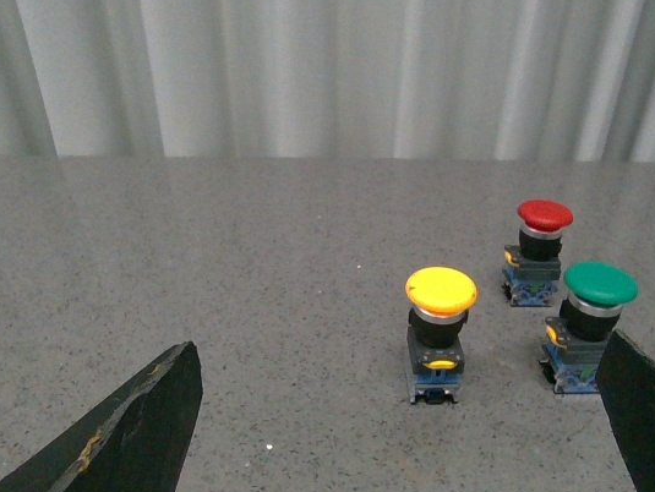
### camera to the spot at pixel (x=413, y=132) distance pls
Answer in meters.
0.654 meters.

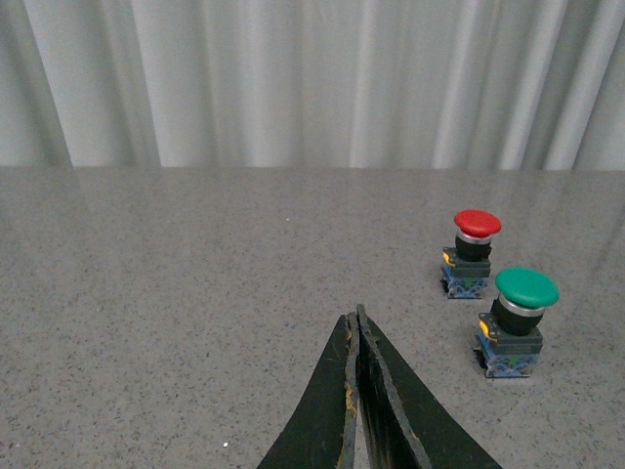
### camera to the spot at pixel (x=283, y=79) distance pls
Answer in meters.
0.588 meters.

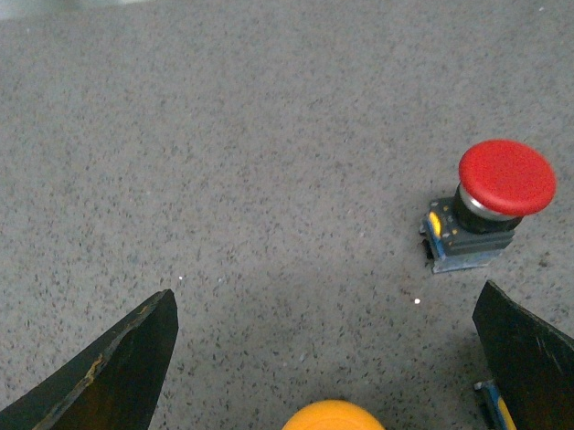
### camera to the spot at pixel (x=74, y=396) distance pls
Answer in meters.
0.062 meters.

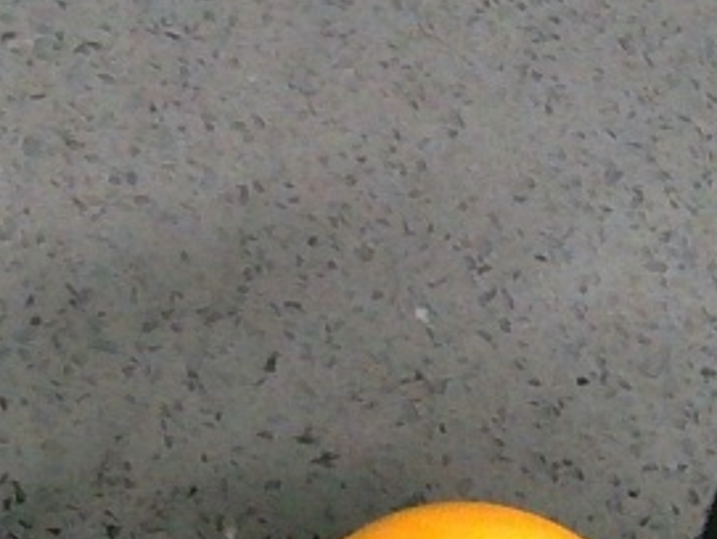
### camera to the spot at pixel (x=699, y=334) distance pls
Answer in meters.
0.199 meters.

